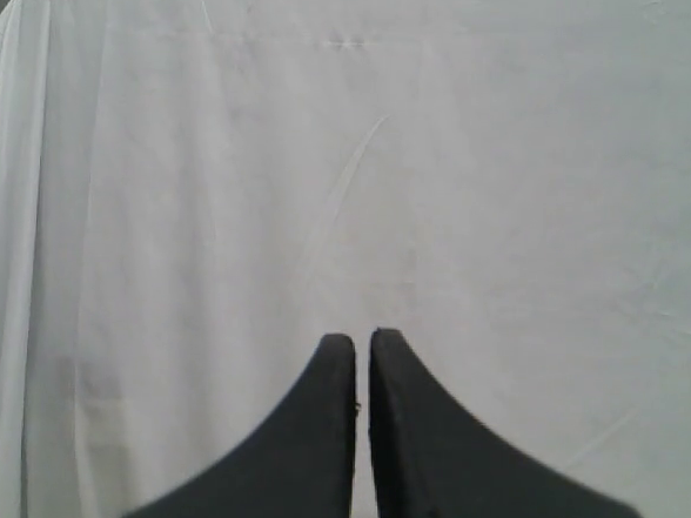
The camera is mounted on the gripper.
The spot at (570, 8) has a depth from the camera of 29.6 inches.
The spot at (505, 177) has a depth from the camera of 29.9 inches.
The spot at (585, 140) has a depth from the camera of 28.8 inches.
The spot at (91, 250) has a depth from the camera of 37.8 inches.
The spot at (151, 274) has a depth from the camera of 36.3 inches.
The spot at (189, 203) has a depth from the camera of 35.5 inches.
